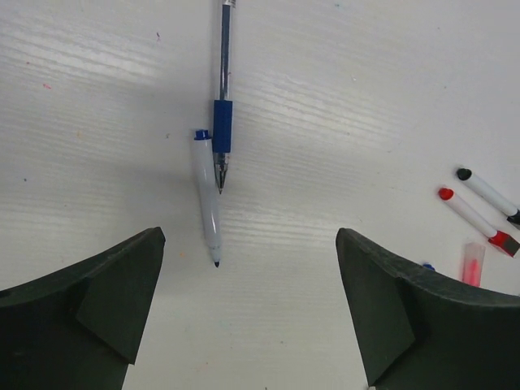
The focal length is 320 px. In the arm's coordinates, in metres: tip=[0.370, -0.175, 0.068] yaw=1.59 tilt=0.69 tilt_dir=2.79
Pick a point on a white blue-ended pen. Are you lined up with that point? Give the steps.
White blue-ended pen: pixel (208, 191)
Where the gripper would land if lowered vertically: (228, 204)
Gap right in the picture ≈ -0.013 m
Gap up in the picture ≈ 0.010 m
Picture right, in the arm's axes = (cos(yaw), sin(yaw)) = (cos(1.59), sin(1.59)) = (-0.019, 1.000)
Picture up, in the arm's axes = (-sin(yaw), cos(yaw)) = (-1.000, -0.019)
Move = gap right × picture right + gap up × picture up = -0.013 × (-0.019, 1.000) + 0.010 × (-1.000, -0.019) = (-0.010, -0.013) m
New position = tip + move = (0.370, -0.175) + (-0.010, -0.013) = (0.360, -0.188) m
Length of the move = √((-0.010)² + (-0.013)²) = 0.016 m
Lined up (within 0.02 m)? 0.016 < 0.02, so yes
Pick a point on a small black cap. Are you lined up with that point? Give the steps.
Small black cap: pixel (465, 174)
Where the gripper would land if lowered vertically: (228, 204)
Gap right in the picture ≈ 0.179 m
Gap up in the picture ≈ 0.011 m
Picture right, in the arm's axes = (cos(yaw), sin(yaw)) = (cos(1.59), sin(1.59)) = (-0.019, 1.000)
Picture up, in the arm's axes = (-sin(yaw), cos(yaw)) = (-1.000, -0.019)
Move = gap right × picture right + gap up × picture up = 0.179 × (-0.019, 1.000) + 0.011 × (-1.000, -0.019) = (-0.014, 0.179) m
New position = tip + move = (0.370, -0.175) + (-0.014, 0.179) = (0.356, 0.004) m
Length of the move = √((-0.014)² + 0.179²) = 0.180 m
Lined up (within 0.02 m)? 0.180 ≥ 0.02, so no
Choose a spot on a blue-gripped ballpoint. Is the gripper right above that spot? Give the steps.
Blue-gripped ballpoint: pixel (223, 106)
Where the gripper would land if lowered vertically: (228, 204)
Gap right in the picture ≈ -0.003 m
Gap up in the picture ≈ 0.060 m
Picture right, in the arm's axes = (cos(yaw), sin(yaw)) = (cos(1.59), sin(1.59)) = (-0.019, 1.000)
Picture up, in the arm's axes = (-sin(yaw), cos(yaw)) = (-1.000, -0.019)
Move = gap right × picture right + gap up × picture up = -0.003 × (-0.019, 1.000) + 0.060 × (-1.000, -0.019) = (-0.060, -0.004) m
New position = tip + move = (0.370, -0.175) + (-0.060, -0.004) = (0.310, -0.179) m
Length of the move = √((-0.060)² + (-0.004)²) = 0.060 m
Lined up (within 0.02 m)? 0.060 ≥ 0.02, so no
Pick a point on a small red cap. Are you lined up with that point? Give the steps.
Small red cap: pixel (447, 194)
Where the gripper would land if lowered vertically: (228, 204)
Gap right in the picture ≈ 0.164 m
Gap up in the picture ≈ -0.004 m
Picture right, in the arm's axes = (cos(yaw), sin(yaw)) = (cos(1.59), sin(1.59)) = (-0.019, 1.000)
Picture up, in the arm's axes = (-sin(yaw), cos(yaw)) = (-1.000, -0.019)
Move = gap right × picture right + gap up × picture up = 0.164 × (-0.019, 1.000) + (-0.004) × (-1.000, -0.019) = (0.001, 0.164) m
New position = tip + move = (0.370, -0.175) + (0.001, 0.164) = (0.371, -0.011) m
Length of the move = √(0.001² + 0.164²) = 0.164 m
Lined up (within 0.02 m)? 0.164 ≥ 0.02, so no
